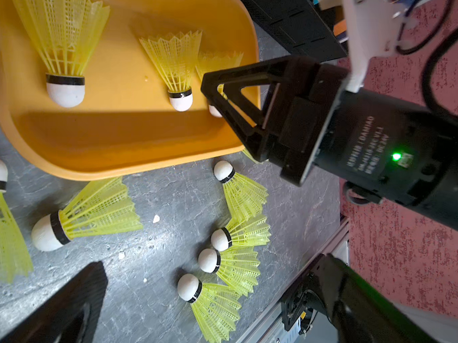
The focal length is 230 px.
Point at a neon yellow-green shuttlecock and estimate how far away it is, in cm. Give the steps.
Position in the image: (99, 212)
Endpoints: (35, 224), (132, 201)
Size in the image = sqrt((132 - 35)^2 + (224 - 201)^2) = 100 px
Physical size ≈ 7.5 cm
Distance from the camera = focal length * physical size / size in the image = 230 * 7.5 / 100 = 17.2 cm
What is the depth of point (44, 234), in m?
0.17
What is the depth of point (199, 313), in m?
0.27
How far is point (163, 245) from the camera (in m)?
0.27
